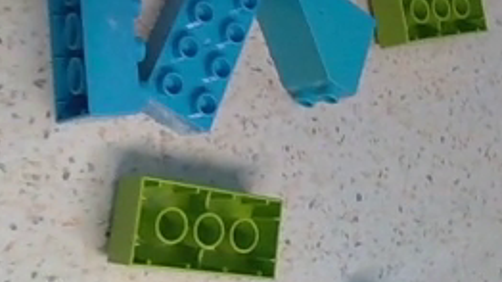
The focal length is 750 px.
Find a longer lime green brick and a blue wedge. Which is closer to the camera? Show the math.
Longer lime green brick: at (194, 225), depth ≈ 27.5 cm
Blue wedge: at (311, 33), depth ≈ 31.1 cm
Compare the depths: 27.5 < 31.1
Closer: longer lime green brick
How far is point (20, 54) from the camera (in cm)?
26.8
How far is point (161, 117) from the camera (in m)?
0.290
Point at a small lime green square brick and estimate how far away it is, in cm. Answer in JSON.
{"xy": [428, 4], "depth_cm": 37.5}
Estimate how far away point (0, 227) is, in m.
0.255
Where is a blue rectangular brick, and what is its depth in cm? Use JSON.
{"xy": [91, 25], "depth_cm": 25.2}
